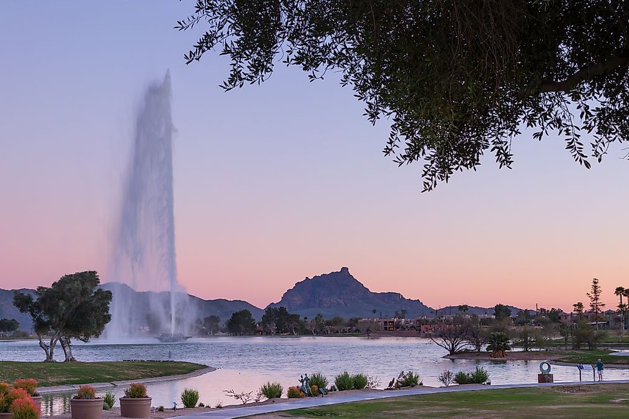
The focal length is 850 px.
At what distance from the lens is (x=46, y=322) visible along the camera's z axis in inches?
2956

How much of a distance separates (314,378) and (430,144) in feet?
111

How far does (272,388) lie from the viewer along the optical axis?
37.6 metres

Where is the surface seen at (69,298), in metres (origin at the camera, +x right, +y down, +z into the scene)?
(-21.71, 7.88, 74.55)

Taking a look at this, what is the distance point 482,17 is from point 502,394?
31.8 metres

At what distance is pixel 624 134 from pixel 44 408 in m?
34.8

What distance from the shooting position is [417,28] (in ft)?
24.1

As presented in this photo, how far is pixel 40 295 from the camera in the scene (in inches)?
2922

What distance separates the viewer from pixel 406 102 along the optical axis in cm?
753

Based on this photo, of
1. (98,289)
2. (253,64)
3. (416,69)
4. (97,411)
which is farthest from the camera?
(98,289)

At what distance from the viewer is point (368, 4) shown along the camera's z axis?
7.24 meters

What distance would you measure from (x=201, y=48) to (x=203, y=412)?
23122 mm

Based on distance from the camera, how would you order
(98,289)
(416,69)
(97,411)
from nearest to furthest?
(416,69)
(97,411)
(98,289)

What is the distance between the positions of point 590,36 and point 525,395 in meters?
30.5

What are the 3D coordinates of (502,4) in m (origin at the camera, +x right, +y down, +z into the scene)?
(1.52, -1.66, 6.90)

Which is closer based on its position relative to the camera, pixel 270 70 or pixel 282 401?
pixel 270 70

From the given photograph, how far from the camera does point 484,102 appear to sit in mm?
7844

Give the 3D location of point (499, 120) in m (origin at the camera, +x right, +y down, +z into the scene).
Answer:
(1.90, -0.92, 8.71)

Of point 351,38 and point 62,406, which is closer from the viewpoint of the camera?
point 351,38

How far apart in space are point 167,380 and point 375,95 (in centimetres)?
6032

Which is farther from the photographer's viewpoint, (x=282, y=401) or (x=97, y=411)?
(x=282, y=401)

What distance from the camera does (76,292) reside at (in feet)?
245

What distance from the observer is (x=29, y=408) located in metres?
18.9
